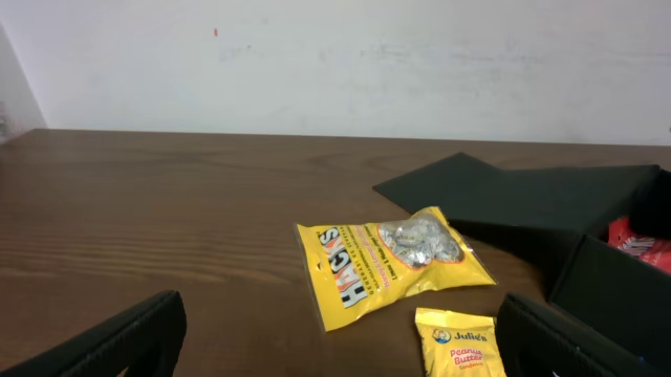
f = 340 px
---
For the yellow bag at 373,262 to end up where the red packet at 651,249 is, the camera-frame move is 24.8 cm to the right, 1.1 cm up and 0.0 cm back.
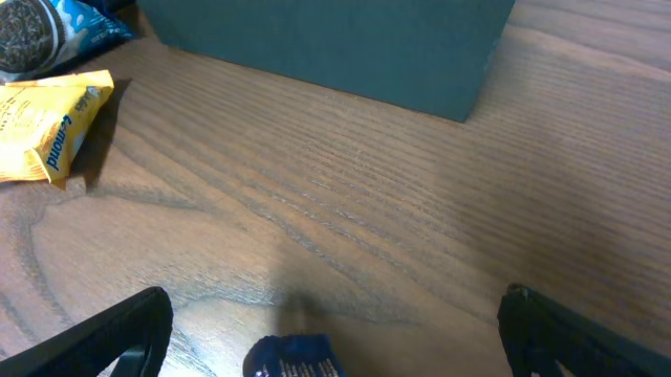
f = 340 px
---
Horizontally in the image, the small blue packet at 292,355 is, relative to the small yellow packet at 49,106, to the right.
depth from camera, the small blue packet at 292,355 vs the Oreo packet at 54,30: closer
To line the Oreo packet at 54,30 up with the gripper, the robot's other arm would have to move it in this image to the right.
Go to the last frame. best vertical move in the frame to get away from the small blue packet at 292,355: up
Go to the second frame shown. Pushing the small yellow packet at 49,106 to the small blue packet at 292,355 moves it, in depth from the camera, closer
